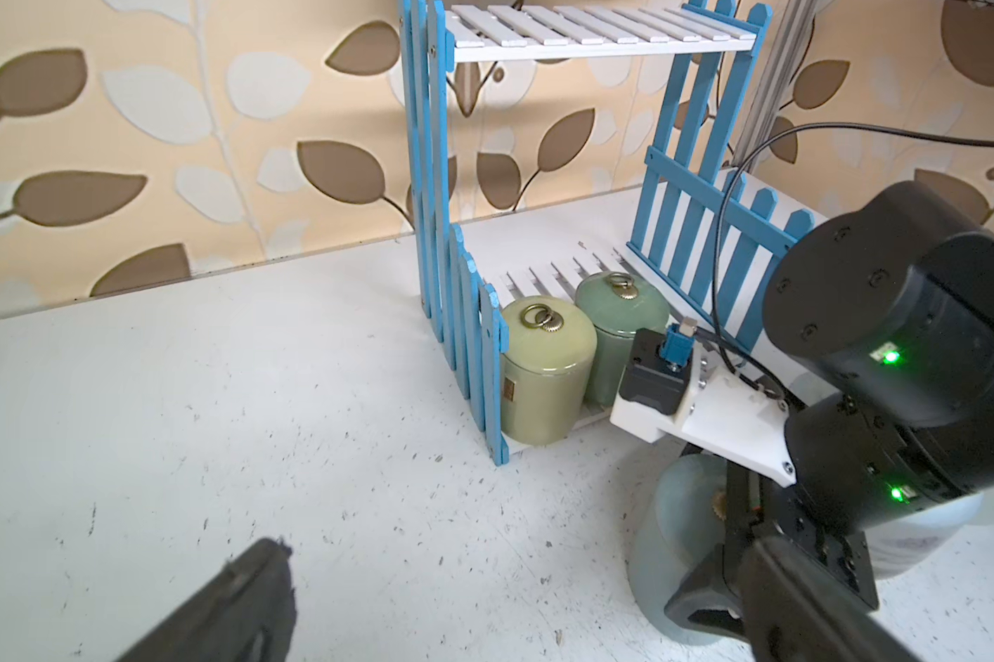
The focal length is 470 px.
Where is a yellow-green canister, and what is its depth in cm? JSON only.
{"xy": [546, 379], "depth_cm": 33.6}
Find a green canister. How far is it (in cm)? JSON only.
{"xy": [618, 321], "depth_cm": 37.5}
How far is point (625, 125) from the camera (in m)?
0.775
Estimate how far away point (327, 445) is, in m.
0.389
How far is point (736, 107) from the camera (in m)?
0.443
